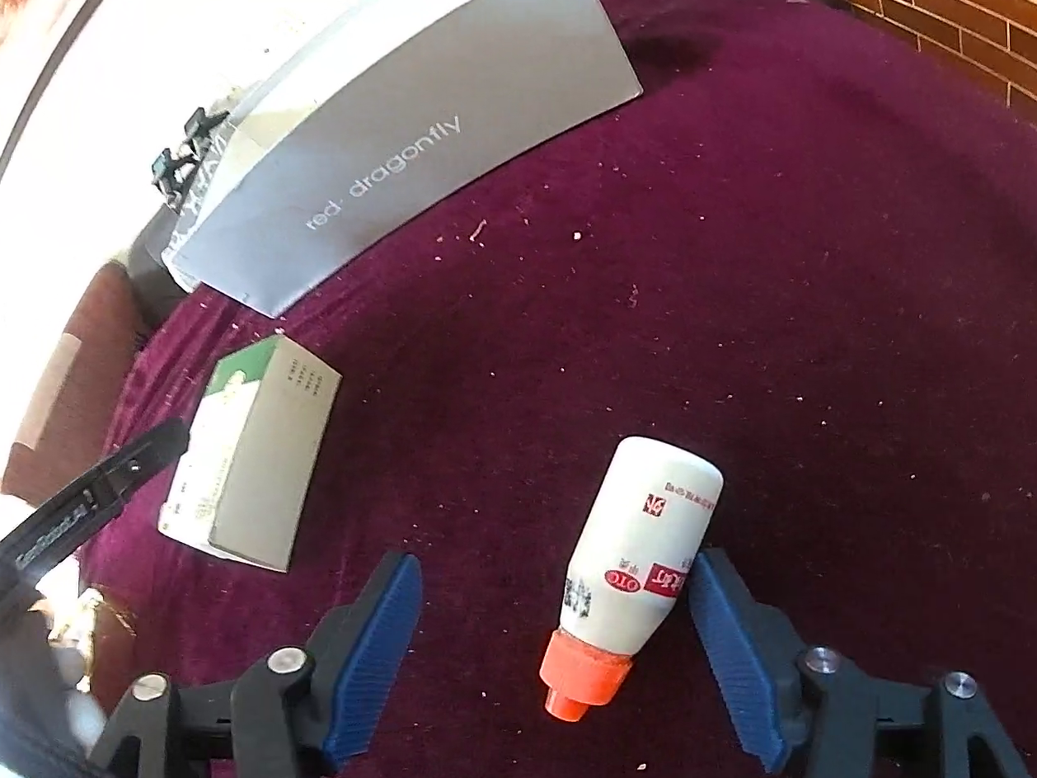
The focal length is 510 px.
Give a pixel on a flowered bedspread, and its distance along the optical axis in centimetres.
I can't answer that: there isn't a flowered bedspread in the photo.

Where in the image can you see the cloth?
x=867, y=386

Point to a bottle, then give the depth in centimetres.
x=640, y=551, 10.0 centimeters

